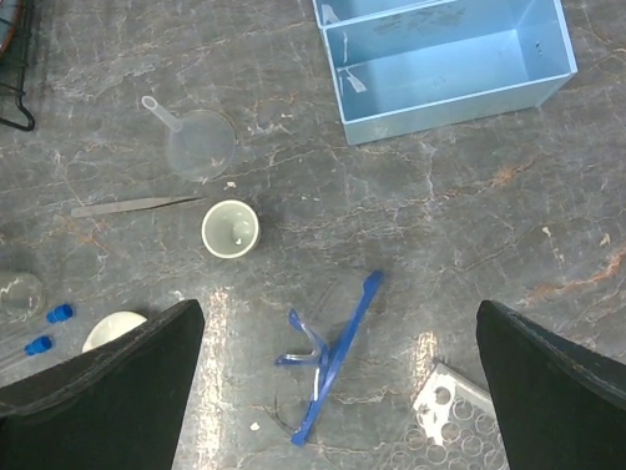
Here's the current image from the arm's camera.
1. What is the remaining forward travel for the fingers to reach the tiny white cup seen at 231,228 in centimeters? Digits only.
18.8
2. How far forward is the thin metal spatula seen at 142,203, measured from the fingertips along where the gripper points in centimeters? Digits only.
22.0
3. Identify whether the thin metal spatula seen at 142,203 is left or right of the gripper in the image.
left
